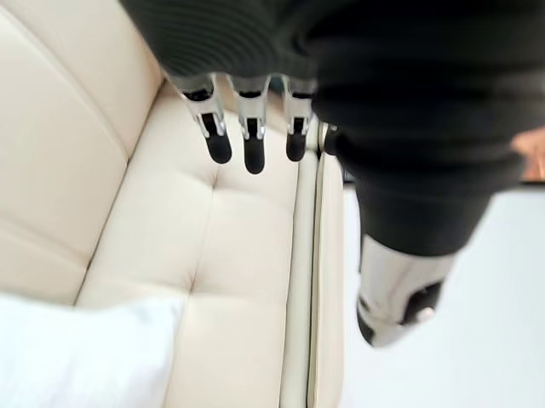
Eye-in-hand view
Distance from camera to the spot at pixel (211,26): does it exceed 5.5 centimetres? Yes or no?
yes

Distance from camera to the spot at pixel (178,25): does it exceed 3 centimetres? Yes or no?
yes

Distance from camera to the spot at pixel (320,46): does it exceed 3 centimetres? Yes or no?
yes

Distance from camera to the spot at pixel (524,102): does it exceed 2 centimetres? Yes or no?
yes

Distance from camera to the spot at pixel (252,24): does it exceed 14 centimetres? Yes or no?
no

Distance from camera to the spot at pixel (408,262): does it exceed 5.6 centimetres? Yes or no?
yes

